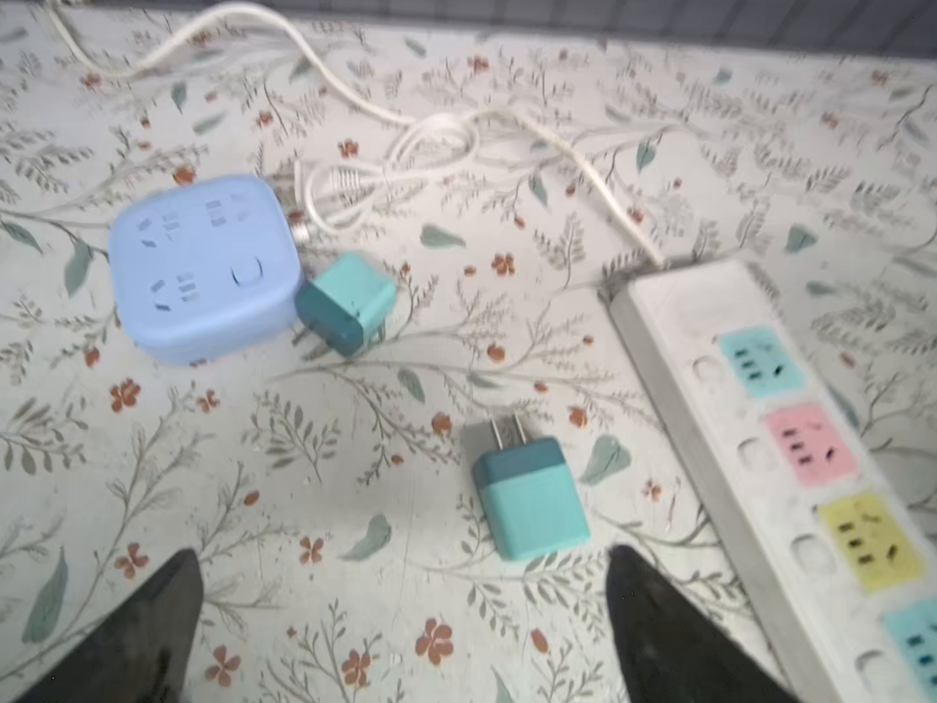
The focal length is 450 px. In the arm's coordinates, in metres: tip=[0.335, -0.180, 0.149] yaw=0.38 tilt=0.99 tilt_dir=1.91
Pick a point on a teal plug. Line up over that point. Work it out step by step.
Teal plug: pixel (524, 482)
Going straight down, the gripper lands at: (384, 588)
Gap right in the picture ~ 0.065 m
Gap up in the picture ~ 0.040 m
Picture right, in the arm's axes = (cos(yaw), sin(yaw)) = (cos(0.38), sin(0.38)) = (0.929, 0.371)
Picture up, in the arm's axes = (-sin(yaw), cos(yaw)) = (-0.371, 0.929)
Move = gap right * picture right + gap up * picture up = 0.065 * (0.929, 0.371) + 0.040 * (-0.371, 0.929) = (0.046, 0.061) m
Target = tip + move = (0.335, -0.180) + (0.046, 0.061) = (0.381, -0.119) m
Length of the move = sqrt(0.046**2 + 0.061**2) = 0.076 m
Lined up already (within 0.02 m)? 0.076 >= 0.02, so no
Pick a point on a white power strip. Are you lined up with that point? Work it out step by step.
White power strip: pixel (871, 624)
Going straight down, the gripper lands at: (384, 588)
Gap right in the picture ~ 0.204 m
Gap up in the picture ~ -0.016 m
Picture right, in the arm's axes = (cos(yaw), sin(yaw)) = (cos(0.38), sin(0.38)) = (0.929, 0.371)
Picture up, in the arm's axes = (-sin(yaw), cos(yaw)) = (-0.371, 0.929)
Move = gap right * picture right + gap up * picture up = 0.204 * (0.929, 0.371) + (-0.016) * (-0.371, 0.929) = (0.195, 0.061) m
Target = tip + move = (0.335, -0.180) + (0.195, 0.061) = (0.530, -0.119) m
Length of the move = sqrt(0.195**2 + 0.061**2) = 0.204 m
Lined up (within 0.02 m)? 0.204 >= 0.02, so no
